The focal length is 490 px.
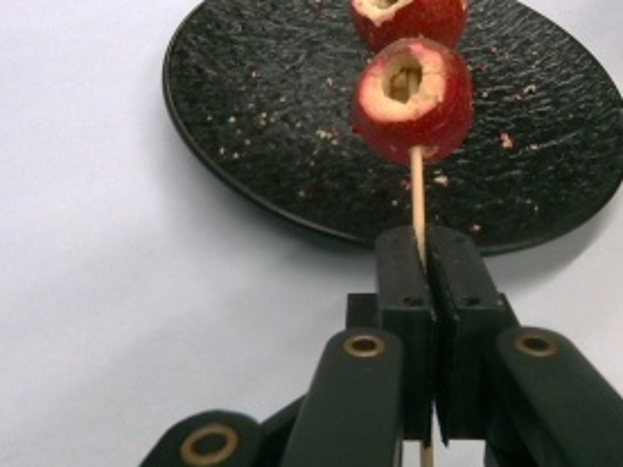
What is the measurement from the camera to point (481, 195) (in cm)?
18.7

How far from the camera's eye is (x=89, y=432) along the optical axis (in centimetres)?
14.2

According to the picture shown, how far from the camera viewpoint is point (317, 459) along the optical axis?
1.97 inches

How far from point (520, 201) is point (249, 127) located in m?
0.111

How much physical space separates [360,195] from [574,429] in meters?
0.138

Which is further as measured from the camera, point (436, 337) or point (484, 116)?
point (484, 116)

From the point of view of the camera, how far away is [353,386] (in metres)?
0.060

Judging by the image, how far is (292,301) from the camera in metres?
0.170

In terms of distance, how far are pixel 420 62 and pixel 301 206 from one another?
0.272ft

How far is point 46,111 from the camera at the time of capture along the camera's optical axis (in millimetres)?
224

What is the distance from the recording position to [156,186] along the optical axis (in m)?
0.200

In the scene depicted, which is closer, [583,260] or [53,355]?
[53,355]

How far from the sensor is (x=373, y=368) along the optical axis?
63 millimetres

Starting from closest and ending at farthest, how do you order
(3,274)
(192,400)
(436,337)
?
(436,337)
(192,400)
(3,274)

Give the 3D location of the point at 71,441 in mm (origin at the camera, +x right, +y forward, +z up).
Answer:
(-65, 140, -57)

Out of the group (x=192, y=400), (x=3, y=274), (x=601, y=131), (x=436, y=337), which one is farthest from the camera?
(x=601, y=131)

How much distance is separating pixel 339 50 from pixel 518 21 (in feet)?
0.343

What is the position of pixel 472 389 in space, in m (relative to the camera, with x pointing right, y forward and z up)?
(0.025, 0.072, -0.024)

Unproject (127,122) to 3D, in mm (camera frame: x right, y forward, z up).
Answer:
(-79, 222, 48)

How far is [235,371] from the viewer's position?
154 mm

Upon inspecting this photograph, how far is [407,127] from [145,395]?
11.0 centimetres

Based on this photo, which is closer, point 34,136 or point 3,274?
point 3,274

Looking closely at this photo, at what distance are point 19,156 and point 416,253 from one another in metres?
0.179
